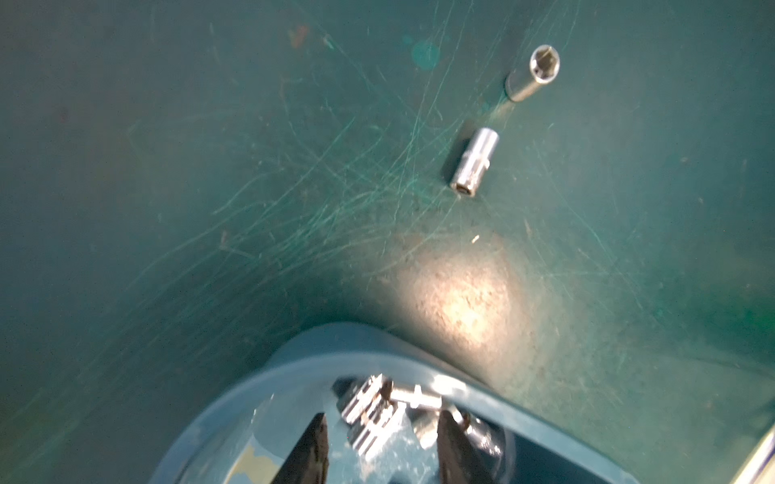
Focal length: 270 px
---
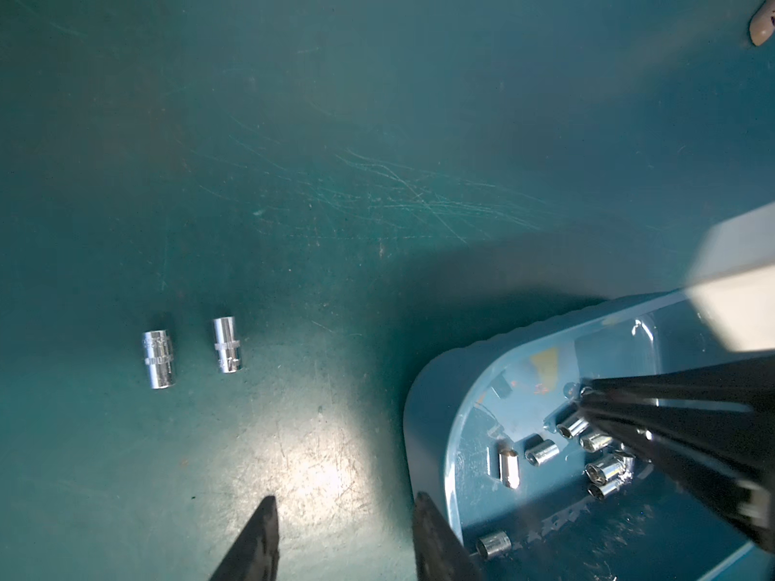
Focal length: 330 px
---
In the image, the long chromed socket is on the left.
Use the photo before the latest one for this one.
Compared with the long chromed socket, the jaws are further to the left in the image.
